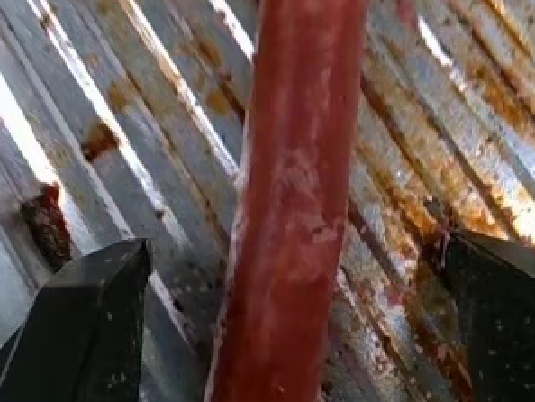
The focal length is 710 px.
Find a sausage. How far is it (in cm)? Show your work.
Location: (263, 384)
Edges: (240, 184), (347, 200)
Size in pixels = √((347 - 240)² + (200 - 184)²) = 108 px
True size ≈ 1.5 cm
Depth = focal length · true size / size in pixels = 710 · 1.5 / 108 = 9.9 cm
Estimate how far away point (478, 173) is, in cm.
11.1
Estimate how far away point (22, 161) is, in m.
0.112
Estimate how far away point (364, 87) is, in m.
0.114
